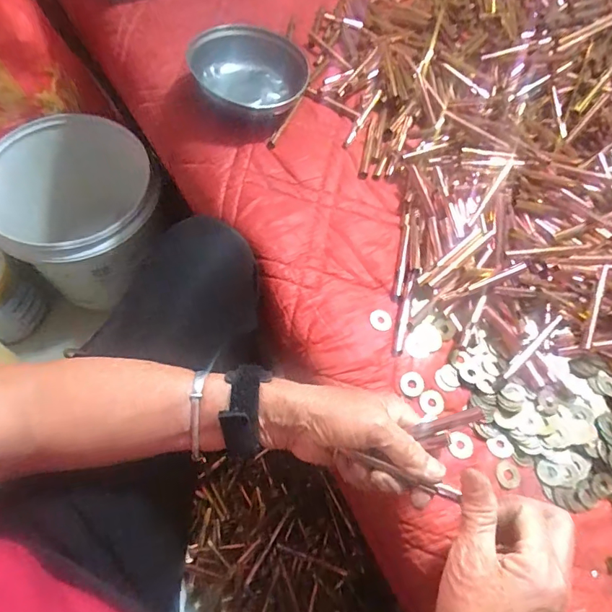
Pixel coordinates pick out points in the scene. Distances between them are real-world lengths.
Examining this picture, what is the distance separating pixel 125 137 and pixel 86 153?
0.090 m

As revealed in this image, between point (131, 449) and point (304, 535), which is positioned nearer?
point (131, 449)

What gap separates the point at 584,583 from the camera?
373 mm

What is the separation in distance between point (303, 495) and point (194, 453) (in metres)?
0.356

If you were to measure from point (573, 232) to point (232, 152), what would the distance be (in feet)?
1.277

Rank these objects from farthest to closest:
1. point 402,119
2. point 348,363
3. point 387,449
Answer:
point 402,119 → point 348,363 → point 387,449

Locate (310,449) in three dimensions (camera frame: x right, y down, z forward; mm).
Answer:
(3, 109, 348)

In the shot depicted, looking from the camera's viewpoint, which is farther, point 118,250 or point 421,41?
point 118,250

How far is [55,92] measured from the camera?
0.761 metres

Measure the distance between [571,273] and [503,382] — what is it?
141 millimetres

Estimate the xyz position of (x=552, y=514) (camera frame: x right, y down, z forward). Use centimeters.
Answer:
(16.6, 14.1, 31.5)

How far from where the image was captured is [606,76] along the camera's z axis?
1.790ft

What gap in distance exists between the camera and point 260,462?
70.1 centimetres

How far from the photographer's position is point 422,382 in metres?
0.428

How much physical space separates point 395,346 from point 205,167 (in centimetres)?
30.1

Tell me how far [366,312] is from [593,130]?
0.380m

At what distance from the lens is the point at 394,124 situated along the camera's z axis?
0.549 metres

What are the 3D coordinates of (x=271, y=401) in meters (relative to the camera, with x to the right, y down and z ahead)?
(-0.026, 0.070, 0.337)

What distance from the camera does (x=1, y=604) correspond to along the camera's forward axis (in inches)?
9.55

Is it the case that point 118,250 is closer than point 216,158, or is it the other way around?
point 216,158

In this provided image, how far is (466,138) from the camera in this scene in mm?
517

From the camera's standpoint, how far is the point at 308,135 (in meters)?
0.546

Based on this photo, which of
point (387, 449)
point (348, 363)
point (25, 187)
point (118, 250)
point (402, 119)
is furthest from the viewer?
point (25, 187)
